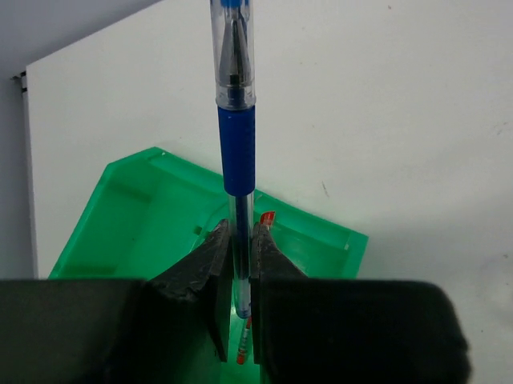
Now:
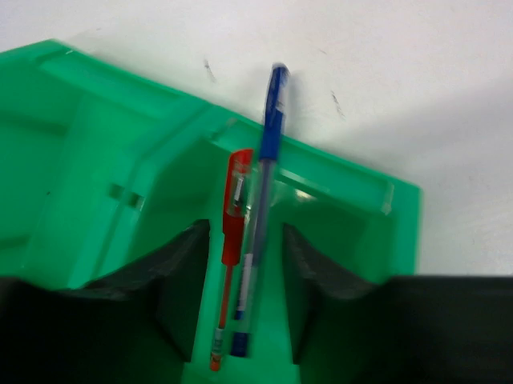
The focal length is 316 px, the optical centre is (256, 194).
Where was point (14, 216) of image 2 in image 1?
[113, 252]
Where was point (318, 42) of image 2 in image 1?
[312, 153]
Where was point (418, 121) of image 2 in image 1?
[372, 200]
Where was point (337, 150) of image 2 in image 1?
[323, 216]
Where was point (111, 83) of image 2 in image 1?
[190, 172]
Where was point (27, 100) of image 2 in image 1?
[138, 180]
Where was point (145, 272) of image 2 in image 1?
on the gripper
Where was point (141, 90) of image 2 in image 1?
[207, 177]
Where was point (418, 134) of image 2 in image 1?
[372, 207]
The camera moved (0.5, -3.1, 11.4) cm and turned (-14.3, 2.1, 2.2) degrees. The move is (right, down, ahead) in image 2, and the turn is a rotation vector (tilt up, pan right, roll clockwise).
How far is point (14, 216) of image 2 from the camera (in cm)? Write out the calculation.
Match in image 1: (113, 252)
Lens distortion: small
Without the rotation = (113, 252) rotated by (14.3, -2.1, -2.2) degrees = (102, 178)
Disparity in x = 102 - 14 = 88 px
Pixels from centre = 102 - 256 = -154 px
Depth = (focal length · move right - pixels from centre · move ahead) / disparity = (316 · 0.5 - (-154) · 11.4) / 88 = (158 - (-1755.6)) / 88 = 1913.6 / 88 = 21.7 cm
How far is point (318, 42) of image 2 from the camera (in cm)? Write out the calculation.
Match in image 1: (312, 153)
Lens distortion: small
Without the rotation = (312, 153) rotated by (14.3, -2.1, -2.2) degrees = (300, 67)
Disparity in y = 67 - 42 = 25 px
Pixels from centre = 67 - 194 = -127 px
Depth = (focal length · move down - pixels from centre · move ahead) / disparity = (316 · (-3.1) - (-127) · 11.4) / 25 = (-979.6 - (-1447.8)) / 25 = 468.2 / 25 = 18.7 cm
